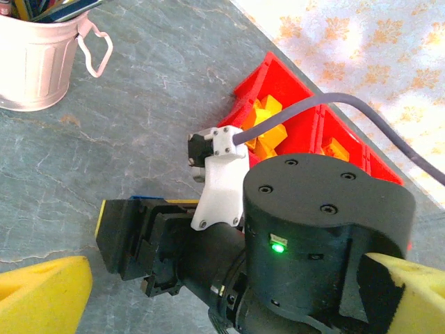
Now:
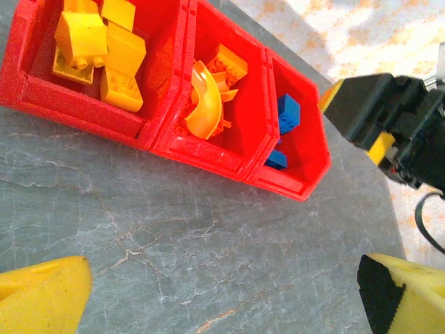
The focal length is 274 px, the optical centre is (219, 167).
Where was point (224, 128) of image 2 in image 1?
hidden
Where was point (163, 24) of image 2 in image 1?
[298, 118]
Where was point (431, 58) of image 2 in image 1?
out of view
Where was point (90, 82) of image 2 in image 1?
[254, 148]
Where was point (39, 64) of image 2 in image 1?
hidden
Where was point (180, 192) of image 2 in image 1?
hidden
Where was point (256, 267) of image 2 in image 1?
hidden
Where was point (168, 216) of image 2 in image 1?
hidden
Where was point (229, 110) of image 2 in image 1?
hidden
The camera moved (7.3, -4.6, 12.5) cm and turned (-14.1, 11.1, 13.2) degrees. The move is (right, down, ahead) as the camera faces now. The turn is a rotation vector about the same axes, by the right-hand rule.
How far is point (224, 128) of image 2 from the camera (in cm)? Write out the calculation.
In image 1: hidden, so can't triangulate
Estimated depth ≈ 35.5 cm
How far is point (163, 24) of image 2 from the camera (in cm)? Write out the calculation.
In image 1: (298, 118)
Lens distortion: small
Corrected for the turn = (298, 118) rotated by (14.1, -11.1, -13.2) degrees = (226, 35)
Parallax in x = 226 - 163 = 63 px
Pixels from centre = 226 - 219 = 7 px
Depth = (focal length × move right - pixels from centre × move ahead) / parallax = (274 × 7.3 - 7 × 12.5) / 63 = (2000.2 - 87.5) / 63 = 1912.7 / 63 = 30.4 cm
